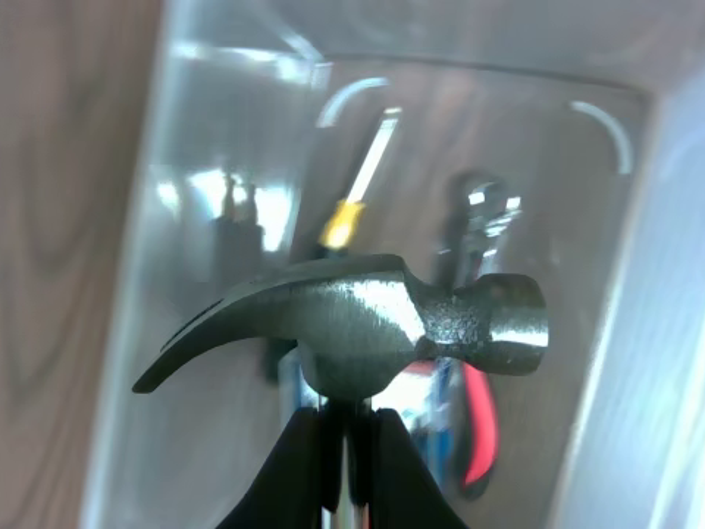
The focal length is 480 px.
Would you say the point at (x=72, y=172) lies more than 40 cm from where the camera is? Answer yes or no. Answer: No
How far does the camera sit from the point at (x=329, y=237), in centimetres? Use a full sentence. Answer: The camera is separated from the point at (x=329, y=237) by 24.7 cm.
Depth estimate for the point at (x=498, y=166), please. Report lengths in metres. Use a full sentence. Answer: Looking through the camera, the point at (x=498, y=166) is about 0.227 m away.
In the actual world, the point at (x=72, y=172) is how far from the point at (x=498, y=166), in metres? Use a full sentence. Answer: In the real scene, the point at (x=72, y=172) and the point at (x=498, y=166) are separated by 0.263 m, point to point.
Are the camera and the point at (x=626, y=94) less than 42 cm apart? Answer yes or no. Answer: Yes
